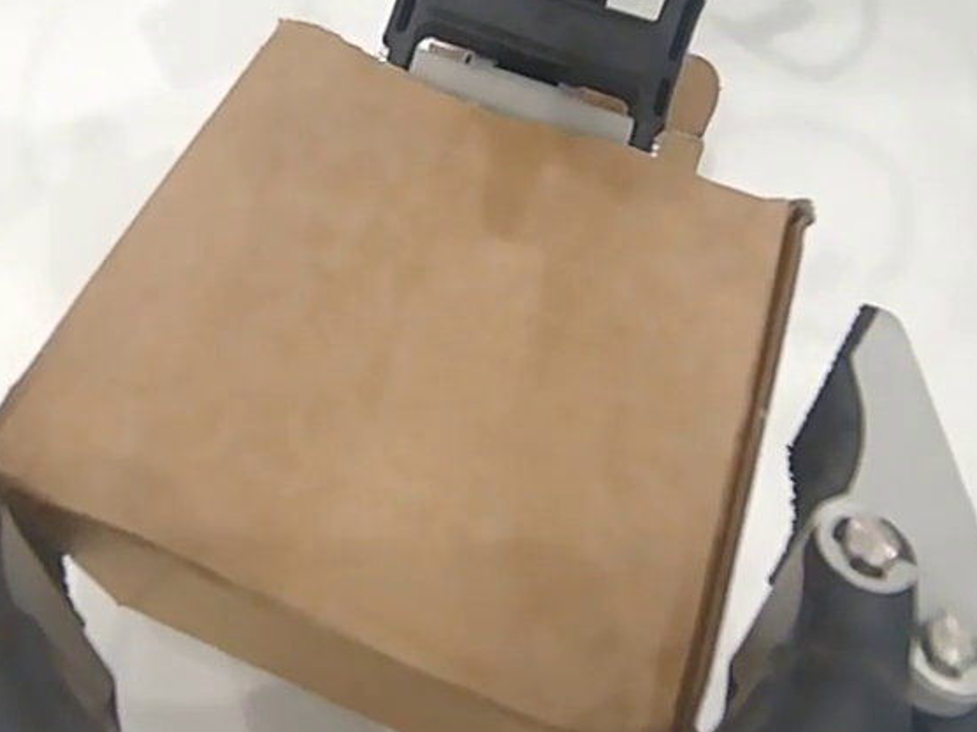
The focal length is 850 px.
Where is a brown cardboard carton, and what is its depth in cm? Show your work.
Location: (401, 404)
Edges: (94, 274), (737, 522)
Size in the image = √((737 - 94)² + (522 - 274)²) = 689 px
Real size ≈ 8.6 cm
Depth = focal length × real size / size in the image = 850 × 8.6 / 689 = 10.6 cm
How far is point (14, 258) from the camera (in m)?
0.196
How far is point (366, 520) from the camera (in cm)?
9.9
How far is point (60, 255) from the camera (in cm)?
19.7
